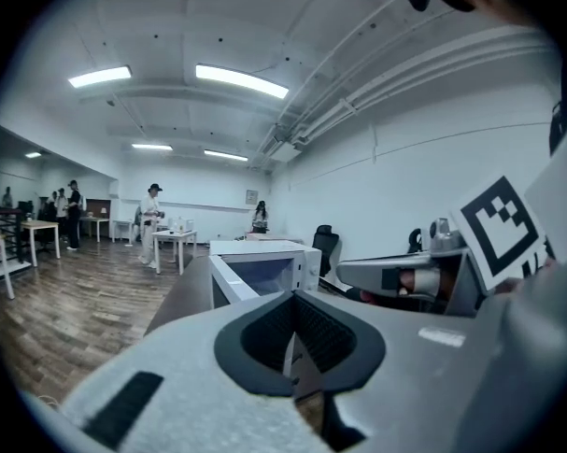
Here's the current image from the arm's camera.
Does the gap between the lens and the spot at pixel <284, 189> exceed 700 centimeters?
No

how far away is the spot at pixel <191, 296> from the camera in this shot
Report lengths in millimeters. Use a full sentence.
In this image, the depth of the spot at pixel <191, 296> is roughly 572 millimeters.

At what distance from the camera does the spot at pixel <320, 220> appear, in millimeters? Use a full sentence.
The spot at pixel <320, 220> lies at roughly 2674 millimeters from the camera.

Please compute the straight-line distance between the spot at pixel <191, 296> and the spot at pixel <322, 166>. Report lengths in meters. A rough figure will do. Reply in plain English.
Straight-line distance, the spot at pixel <191, 296> to the spot at pixel <322, 166>: 2.90 meters.

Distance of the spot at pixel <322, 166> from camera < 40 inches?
No

